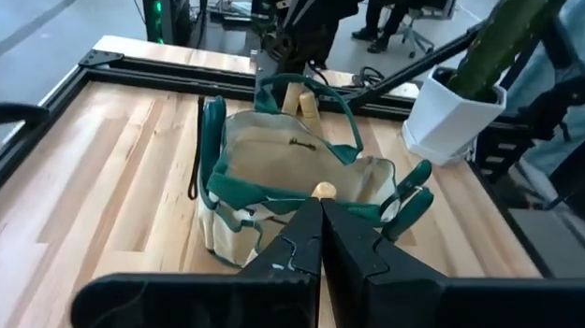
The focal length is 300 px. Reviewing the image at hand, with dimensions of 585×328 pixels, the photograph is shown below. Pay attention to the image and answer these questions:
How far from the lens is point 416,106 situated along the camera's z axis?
0.568 metres

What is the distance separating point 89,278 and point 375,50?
3315mm

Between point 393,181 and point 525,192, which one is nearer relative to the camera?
point 393,181

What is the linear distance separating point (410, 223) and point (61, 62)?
8.183 feet

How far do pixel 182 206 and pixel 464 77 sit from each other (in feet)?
1.610

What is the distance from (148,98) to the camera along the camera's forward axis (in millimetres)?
547

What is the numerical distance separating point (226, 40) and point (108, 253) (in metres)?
2.355

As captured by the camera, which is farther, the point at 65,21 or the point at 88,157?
the point at 65,21

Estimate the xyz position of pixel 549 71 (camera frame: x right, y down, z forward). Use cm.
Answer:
(60.5, -21.8, 70.5)

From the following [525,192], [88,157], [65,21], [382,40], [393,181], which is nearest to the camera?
[393,181]

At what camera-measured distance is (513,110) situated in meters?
0.775

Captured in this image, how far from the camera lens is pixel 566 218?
78.06 inches

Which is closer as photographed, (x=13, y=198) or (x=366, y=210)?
(x=366, y=210)

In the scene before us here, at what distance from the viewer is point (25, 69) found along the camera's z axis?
1867 mm

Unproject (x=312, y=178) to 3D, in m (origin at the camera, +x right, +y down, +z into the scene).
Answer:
(0.023, 0.017, 0.352)

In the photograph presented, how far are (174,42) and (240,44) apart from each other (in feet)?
2.415

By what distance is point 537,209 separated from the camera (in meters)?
2.016

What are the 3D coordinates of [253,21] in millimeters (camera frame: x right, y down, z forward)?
(-331, -1206, 2548)

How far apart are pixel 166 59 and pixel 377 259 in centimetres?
69.4

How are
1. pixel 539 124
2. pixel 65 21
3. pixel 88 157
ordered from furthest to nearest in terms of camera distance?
1. pixel 65 21
2. pixel 539 124
3. pixel 88 157

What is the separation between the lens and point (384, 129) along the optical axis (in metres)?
0.630

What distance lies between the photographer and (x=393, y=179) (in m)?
0.303

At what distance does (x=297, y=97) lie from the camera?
0.348 meters
